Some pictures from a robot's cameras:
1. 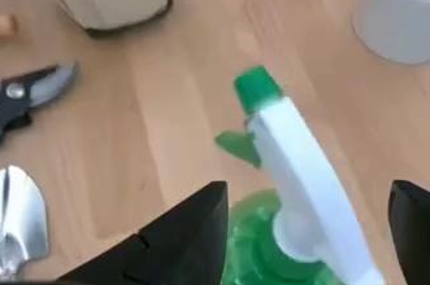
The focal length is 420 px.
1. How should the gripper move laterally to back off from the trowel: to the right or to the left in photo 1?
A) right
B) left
A
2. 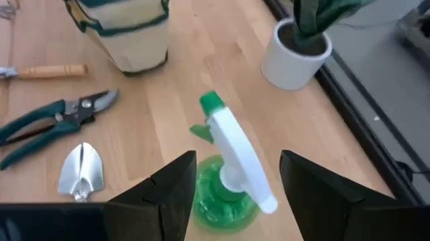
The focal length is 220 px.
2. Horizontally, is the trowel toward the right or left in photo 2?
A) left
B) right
A
